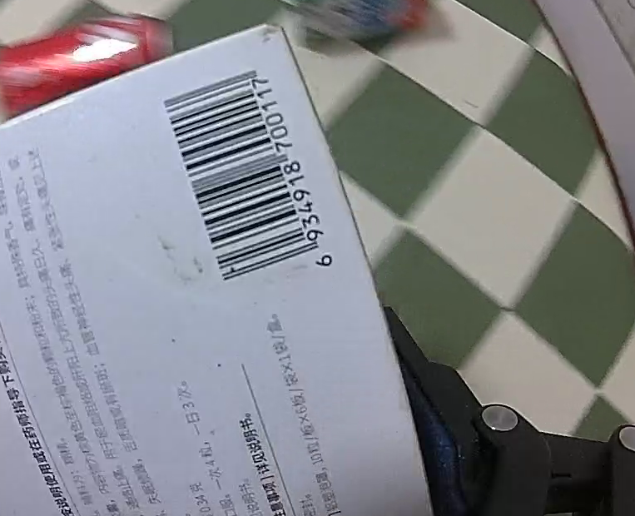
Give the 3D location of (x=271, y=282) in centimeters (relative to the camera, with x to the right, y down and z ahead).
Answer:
(-0.7, 0.4, 7.5)

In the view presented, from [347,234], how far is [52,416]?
53mm

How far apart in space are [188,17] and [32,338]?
1.040ft

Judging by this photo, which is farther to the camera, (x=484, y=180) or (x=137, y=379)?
(x=484, y=180)

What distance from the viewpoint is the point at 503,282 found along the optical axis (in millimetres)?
269

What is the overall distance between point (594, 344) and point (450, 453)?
0.222 metres

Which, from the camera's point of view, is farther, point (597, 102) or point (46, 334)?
point (597, 102)

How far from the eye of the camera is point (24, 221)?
0.069 meters

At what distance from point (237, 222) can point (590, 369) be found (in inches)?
10.04

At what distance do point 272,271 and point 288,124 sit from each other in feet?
0.071

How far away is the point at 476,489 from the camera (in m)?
0.077

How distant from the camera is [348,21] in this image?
0.293 meters

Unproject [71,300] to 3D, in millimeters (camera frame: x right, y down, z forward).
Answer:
(-36, 7, 70)

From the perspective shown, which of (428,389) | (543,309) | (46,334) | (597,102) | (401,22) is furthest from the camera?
(597,102)

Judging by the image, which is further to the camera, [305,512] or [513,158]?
[513,158]

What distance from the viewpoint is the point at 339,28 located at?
0.298m

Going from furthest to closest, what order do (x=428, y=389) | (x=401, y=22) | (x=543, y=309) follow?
1. (x=401, y=22)
2. (x=543, y=309)
3. (x=428, y=389)

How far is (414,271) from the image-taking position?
27.2 cm

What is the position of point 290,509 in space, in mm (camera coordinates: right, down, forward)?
(-2, 41, 78)

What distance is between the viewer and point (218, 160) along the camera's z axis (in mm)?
73

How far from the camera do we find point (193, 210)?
73mm

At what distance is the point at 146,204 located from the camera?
71mm

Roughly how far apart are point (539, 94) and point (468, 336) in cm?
15.9
